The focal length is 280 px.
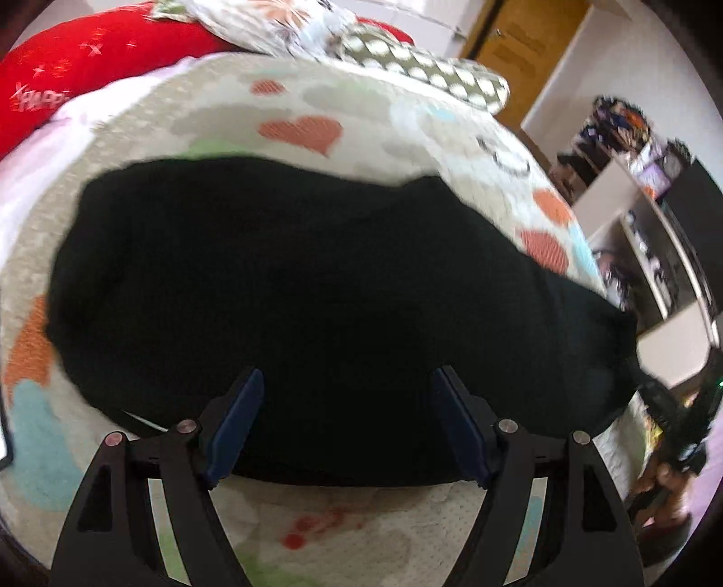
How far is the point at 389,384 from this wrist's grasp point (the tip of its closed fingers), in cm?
2.4

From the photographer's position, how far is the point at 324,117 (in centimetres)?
28.5

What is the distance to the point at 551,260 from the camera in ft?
0.824

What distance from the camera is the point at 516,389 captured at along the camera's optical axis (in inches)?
5.97

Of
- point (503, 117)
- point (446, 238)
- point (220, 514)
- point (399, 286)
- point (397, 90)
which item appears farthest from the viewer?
point (503, 117)

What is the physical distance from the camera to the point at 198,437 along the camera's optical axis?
0.064 m

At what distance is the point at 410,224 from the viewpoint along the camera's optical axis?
18.5 cm

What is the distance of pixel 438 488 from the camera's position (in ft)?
0.402

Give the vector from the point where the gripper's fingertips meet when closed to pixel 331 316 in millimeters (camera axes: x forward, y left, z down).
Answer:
(11, 8, -24)

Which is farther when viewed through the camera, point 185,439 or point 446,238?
point 446,238

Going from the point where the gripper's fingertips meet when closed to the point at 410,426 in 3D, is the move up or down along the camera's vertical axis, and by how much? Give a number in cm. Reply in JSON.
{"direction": "down", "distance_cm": 3.2}

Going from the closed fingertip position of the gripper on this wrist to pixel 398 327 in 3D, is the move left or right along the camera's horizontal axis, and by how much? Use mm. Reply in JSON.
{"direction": "right", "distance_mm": 28}

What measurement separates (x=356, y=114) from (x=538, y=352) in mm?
334

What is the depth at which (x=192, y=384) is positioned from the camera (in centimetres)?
10.9

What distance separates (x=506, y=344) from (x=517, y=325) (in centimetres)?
2.1

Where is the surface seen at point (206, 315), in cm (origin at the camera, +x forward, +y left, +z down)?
(12.4, 6.9, 1.0)

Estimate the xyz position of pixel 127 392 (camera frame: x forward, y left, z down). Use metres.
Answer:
(0.096, 0.106, 0.046)

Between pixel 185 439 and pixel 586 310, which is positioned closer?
pixel 185 439

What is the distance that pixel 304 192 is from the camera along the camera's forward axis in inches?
6.78

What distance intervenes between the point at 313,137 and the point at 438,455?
0.294 metres

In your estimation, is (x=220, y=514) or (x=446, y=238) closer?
(x=220, y=514)

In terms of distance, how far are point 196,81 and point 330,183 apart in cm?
34.2

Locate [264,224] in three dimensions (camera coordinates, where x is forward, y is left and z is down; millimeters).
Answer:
(153, 48, -41)

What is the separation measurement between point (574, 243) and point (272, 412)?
1.348 feet

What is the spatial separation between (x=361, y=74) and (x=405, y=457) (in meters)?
0.603

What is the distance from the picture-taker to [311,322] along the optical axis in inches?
5.43

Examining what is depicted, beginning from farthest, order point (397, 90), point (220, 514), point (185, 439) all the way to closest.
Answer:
point (397, 90)
point (220, 514)
point (185, 439)
